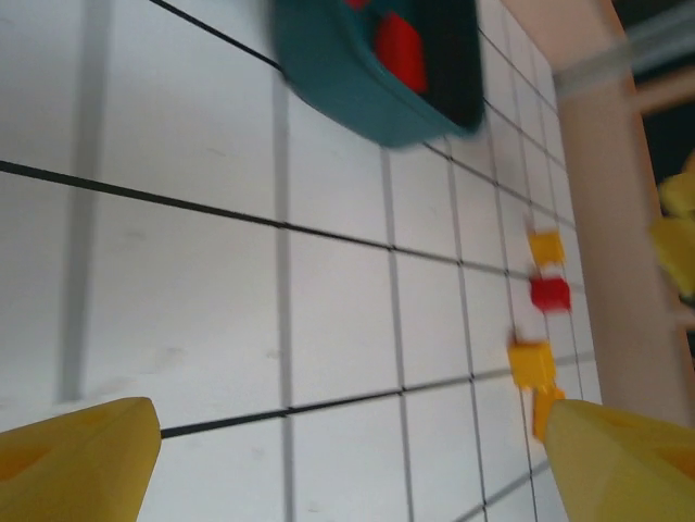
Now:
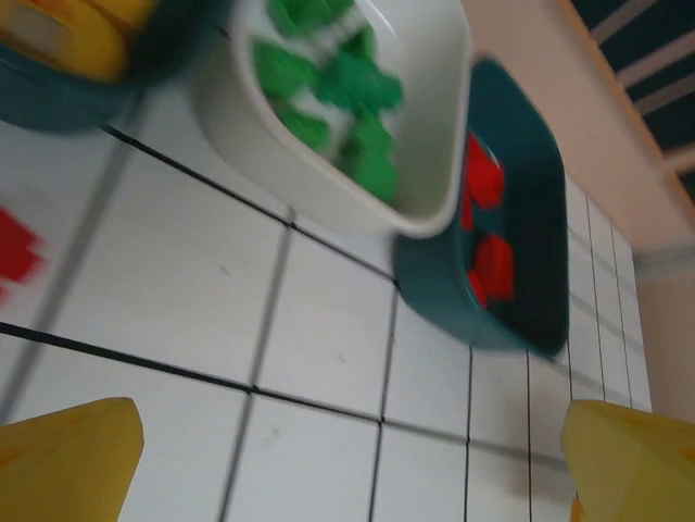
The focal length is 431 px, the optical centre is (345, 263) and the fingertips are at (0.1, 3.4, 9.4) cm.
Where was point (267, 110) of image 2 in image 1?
out of view
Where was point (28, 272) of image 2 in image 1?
out of view
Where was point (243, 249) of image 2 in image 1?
out of view
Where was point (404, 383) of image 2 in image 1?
[308, 185]
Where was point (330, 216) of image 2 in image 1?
out of view
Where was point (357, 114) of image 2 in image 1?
out of view
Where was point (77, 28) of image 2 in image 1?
out of view
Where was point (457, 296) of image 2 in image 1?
[358, 68]
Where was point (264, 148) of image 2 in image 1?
out of view
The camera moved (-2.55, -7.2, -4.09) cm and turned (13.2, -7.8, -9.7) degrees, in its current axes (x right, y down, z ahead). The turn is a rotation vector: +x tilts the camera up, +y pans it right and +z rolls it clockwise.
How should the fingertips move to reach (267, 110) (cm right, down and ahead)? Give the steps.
Same point in image 1: out of view, so can't triangulate
Depth by eye: about 19.1 cm
Right of the camera = (x - centre x) * depth / focal length = (267 - 345) * 19.1 / 431 = -3.5 cm
Down from the camera = (y - centre y) * depth / focal length = (110 - 263) * 19.1 / 431 = -6.8 cm
Offset = (right, down, depth) - fingertips = (-3.5, -6.8, 19.1) - (0.1, 3.4, 9.4) = (-3.6, -10.2, 9.7) cm
Would the fingertips close on that exact spot? no
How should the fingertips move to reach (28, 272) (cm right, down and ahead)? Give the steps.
Same point in image 1: out of view, so can't triangulate
Depth by eye: about 15.0 cm
Right of the camera: about -11.2 cm
Down from the camera: about 0.3 cm
Offset = (right, down, depth) - fingertips = (-11.2, 0.3, 15.0) - (0.1, 3.4, 9.4) = (-11.3, -3.1, 5.6) cm
Would the fingertips close on that exact spot? no
